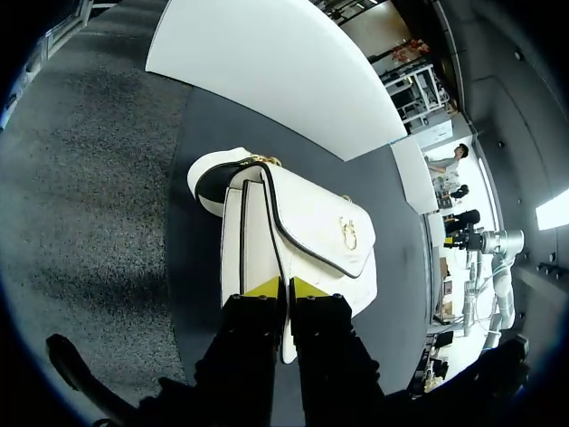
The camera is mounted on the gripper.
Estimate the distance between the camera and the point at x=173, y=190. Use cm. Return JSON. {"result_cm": 15.1}
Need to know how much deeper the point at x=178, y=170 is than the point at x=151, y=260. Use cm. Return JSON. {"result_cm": 3.3}
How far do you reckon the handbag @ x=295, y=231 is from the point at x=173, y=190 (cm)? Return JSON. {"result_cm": 11.6}
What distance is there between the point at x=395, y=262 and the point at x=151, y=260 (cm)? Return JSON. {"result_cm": 56.5}
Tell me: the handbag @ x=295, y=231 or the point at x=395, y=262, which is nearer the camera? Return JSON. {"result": "handbag @ x=295, y=231"}
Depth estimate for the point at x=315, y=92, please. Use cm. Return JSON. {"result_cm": 19.4}
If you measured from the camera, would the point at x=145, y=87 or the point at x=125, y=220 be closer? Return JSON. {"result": "point at x=125, y=220"}
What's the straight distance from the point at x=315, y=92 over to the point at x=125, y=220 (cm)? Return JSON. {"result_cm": 23.7}
